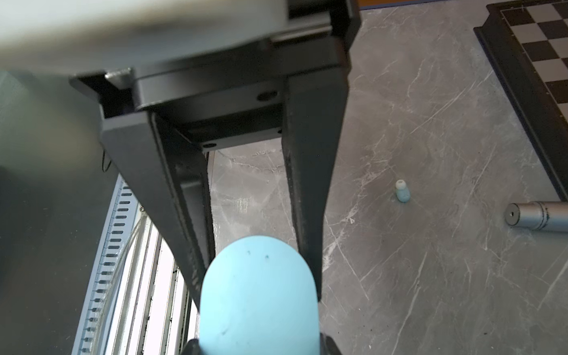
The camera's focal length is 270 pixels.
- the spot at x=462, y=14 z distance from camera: 53 centimeters
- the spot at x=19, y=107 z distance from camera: 50 centimeters
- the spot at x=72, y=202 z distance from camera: 40 centimeters
